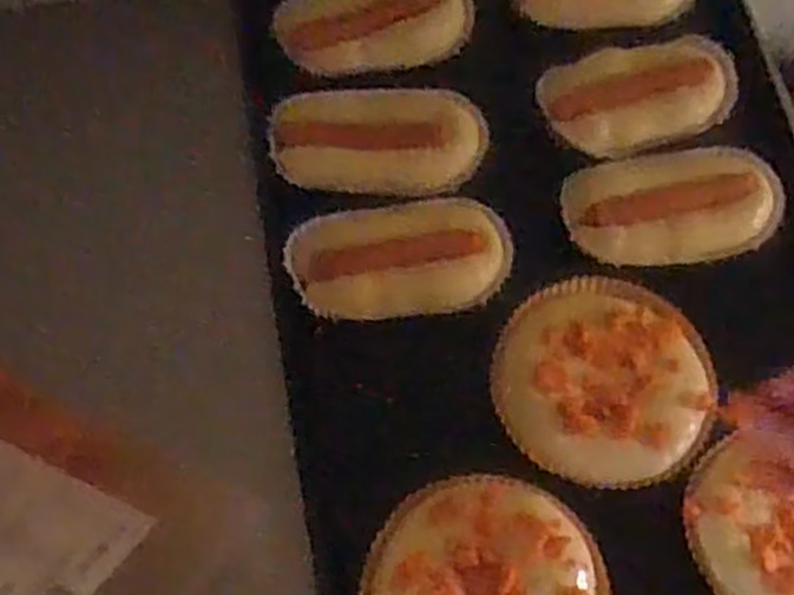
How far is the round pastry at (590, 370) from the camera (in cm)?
62.2
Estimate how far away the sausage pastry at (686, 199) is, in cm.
65.9
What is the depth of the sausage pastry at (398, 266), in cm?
64.3
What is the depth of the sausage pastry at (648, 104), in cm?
69.6
